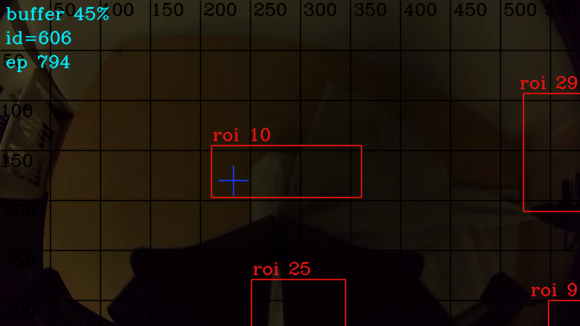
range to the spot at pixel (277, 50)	28.4 cm
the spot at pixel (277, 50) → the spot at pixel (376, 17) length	16.5 cm
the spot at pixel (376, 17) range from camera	22.4 cm
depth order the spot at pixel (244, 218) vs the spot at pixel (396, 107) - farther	the spot at pixel (396, 107)
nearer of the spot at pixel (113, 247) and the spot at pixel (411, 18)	the spot at pixel (113, 247)
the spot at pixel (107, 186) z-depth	17.8 cm
